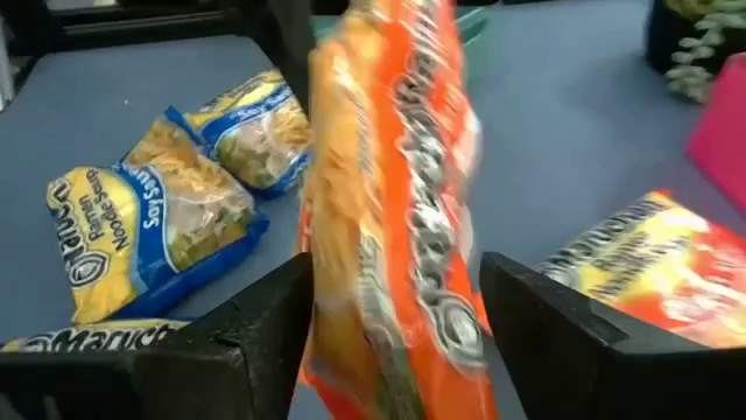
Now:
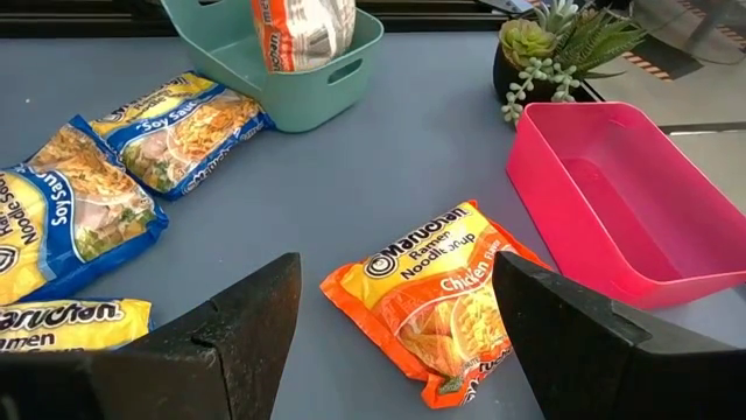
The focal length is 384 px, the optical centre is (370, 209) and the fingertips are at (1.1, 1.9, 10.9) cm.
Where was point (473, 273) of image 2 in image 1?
[708, 291]
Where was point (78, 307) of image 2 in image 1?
[171, 328]
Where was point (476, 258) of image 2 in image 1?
[701, 269]
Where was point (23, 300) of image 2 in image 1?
[113, 317]
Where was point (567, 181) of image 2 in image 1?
out of view
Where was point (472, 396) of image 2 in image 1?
out of view
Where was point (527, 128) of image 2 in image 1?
[731, 89]
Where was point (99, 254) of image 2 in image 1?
[194, 263]
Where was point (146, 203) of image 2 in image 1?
[244, 201]
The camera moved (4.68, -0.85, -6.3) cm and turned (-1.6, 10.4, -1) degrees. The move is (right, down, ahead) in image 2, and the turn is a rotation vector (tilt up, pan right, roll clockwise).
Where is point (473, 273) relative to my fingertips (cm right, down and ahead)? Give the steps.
In image 1: (708, 291)
Lens distortion: small
Without the rotation = (708, 291) rotated by (1.6, -10.4, 1) degrees = (598, 275)
Disparity in x = 598 - 473 = 125 px
Pixels from centre = 598 - 370 = 228 px
Depth = (focal length * move right - pixels from centre * move ahead) / disparity = (384 * 4.68 - 228 * (-6.3)) / 125 = (1797.12 - (-1436.4)) / 125 = 3233.52 / 125 = 25.9 cm
Right of the camera = (x - centre x) * depth / focal length = (473 - 370) * 25.9 / 384 = 6.9 cm
Down from the camera = (y - centre y) * depth / focal length = (273 - 209) * 25.9 / 384 = 4.3 cm
Offset = (right, down, depth) - fingertips = (6.9, 4.3, 25.9) - (1.1, 1.9, 10.9) = (5.8, 2.4, 15.0) cm
If I closed now, would that point be between the fingertips? no
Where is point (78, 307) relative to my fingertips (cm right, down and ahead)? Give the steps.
In image 1: (171, 328)
Lens distortion: small
Without the rotation = (171, 328) rotated by (1.6, -10.4, 1) degrees = (72, 326)
Disparity in y = 326 - 307 = 19 px
Pixels from centre = 326 - 209 = 117 px
Depth = (focal length * move down - pixels from centre * move ahead) / disparity = (384 * (-0.85) - 117 * (-6.3)) / 19 = (-326.4 - (-737.1)) / 19 = 410.7 / 19 = 21.6 cm
Right of the camera ~ -16.6 cm
Down from the camera ~ 5.6 cm
Offset = (right, down, depth) - fingertips = (-16.6, 5.6, 21.6) - (1.1, 1.9, 10.9) = (-17.7, 3.7, 10.7) cm
If I closed now, would that point be between the fingertips? no
